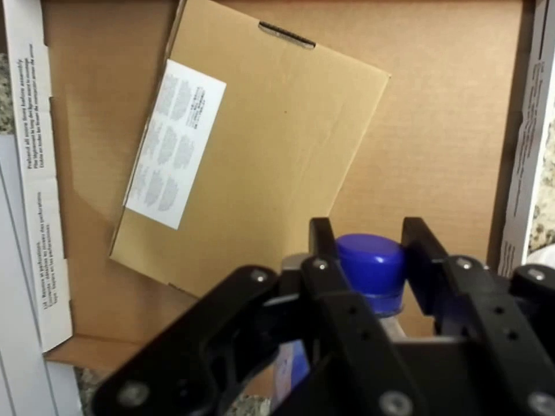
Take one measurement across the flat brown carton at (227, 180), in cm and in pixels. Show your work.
Physical size ≈ 22.5 cm
Edge pixels: (183, 290), (288, 33)
Apparent size = √((288 - 183)² + (290 - 33)²) = 278 px
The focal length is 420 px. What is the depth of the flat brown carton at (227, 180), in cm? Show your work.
Depth = focal length × physical size / apparent size = 420 × 22.5 / 278 = 34.0 cm
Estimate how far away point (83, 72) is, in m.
0.367
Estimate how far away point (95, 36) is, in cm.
35.8
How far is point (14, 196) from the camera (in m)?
0.381
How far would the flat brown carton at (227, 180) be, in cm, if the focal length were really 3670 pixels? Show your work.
Depth = focal length × physical size / apparent size = 3670 × 22.5 / 278 = 297.0 cm
